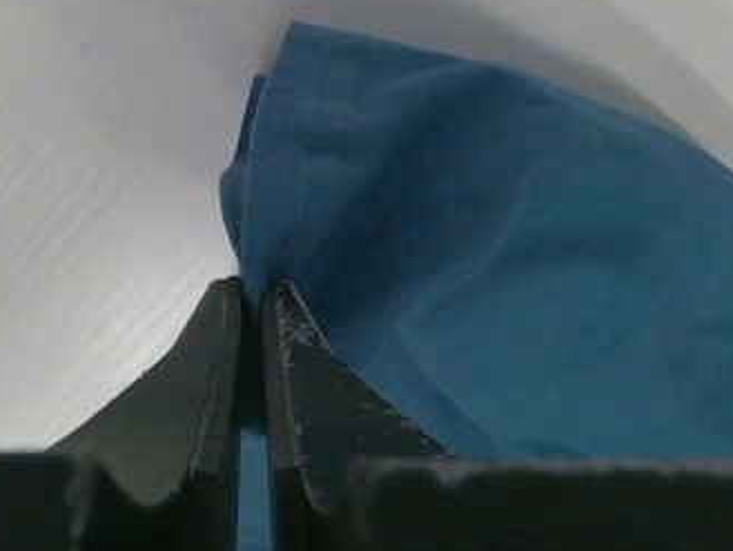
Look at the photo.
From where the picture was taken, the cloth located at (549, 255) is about 0.23 metres away.
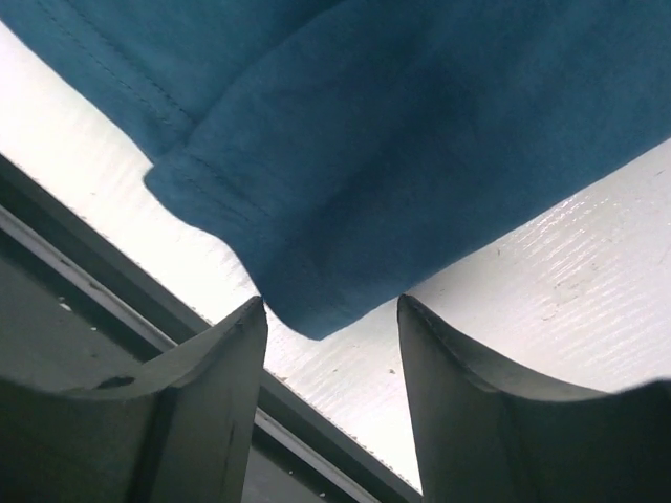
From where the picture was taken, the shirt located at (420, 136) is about 0.12 metres away.
